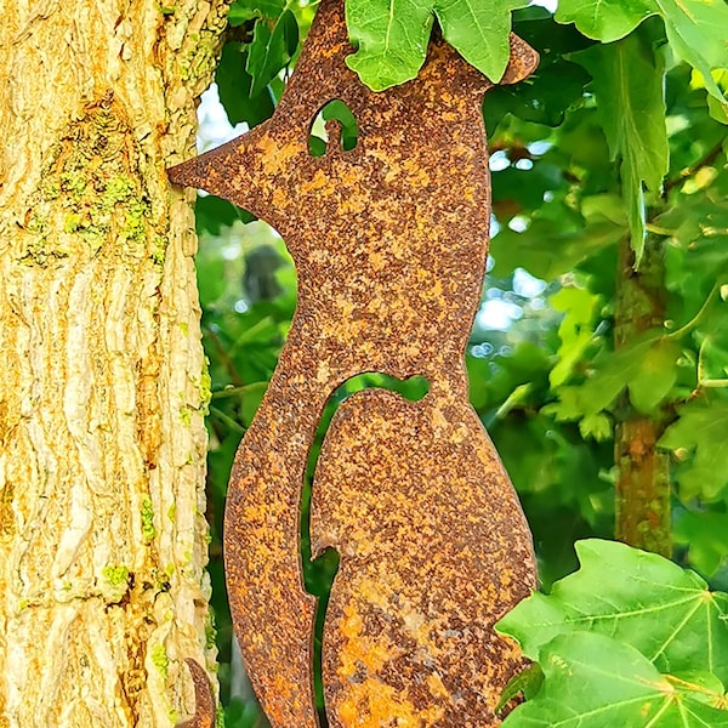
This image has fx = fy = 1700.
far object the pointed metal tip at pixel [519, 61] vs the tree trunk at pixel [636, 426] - The tree trunk.
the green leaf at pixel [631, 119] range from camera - 83.4 cm.
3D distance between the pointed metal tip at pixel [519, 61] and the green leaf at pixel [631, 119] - 11.1 cm.
